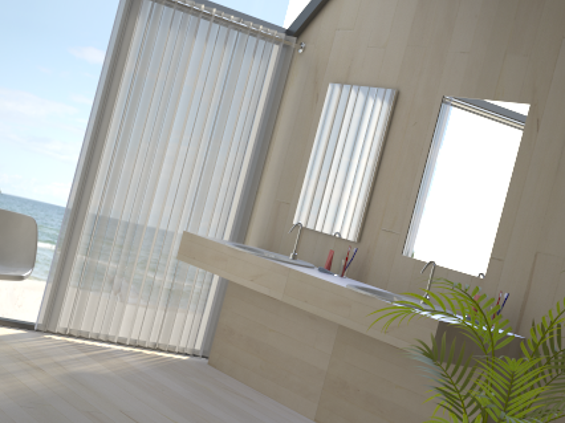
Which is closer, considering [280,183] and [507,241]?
[507,241]

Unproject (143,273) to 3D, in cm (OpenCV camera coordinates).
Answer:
(-83, 37, 702)

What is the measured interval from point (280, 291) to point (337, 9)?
1.99m

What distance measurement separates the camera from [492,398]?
365 cm

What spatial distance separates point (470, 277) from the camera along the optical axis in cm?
570

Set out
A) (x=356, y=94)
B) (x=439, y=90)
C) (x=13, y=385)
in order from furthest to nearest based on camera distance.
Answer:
(x=356, y=94) > (x=439, y=90) > (x=13, y=385)

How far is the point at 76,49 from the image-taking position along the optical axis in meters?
16.8

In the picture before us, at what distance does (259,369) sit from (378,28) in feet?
6.83

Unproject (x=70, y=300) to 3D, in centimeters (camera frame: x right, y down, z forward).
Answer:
(-122, 51, 681)

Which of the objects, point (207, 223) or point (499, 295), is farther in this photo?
point (207, 223)

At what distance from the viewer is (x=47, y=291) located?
22.1ft

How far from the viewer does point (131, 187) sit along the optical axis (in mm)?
6930

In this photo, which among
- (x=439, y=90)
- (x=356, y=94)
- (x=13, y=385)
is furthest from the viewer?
(x=356, y=94)

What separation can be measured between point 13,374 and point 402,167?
7.51ft

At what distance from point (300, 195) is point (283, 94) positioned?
2.58 feet

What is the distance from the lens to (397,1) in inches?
262

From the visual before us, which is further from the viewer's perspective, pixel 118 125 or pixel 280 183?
pixel 280 183

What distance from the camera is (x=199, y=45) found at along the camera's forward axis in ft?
23.0

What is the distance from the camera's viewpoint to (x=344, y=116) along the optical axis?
681 cm

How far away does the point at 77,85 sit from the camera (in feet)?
55.4

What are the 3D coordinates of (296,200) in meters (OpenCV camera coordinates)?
(0.08, -0.06, 7.08)

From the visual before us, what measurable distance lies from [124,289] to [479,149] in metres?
2.38

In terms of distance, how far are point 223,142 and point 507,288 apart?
93.5 inches
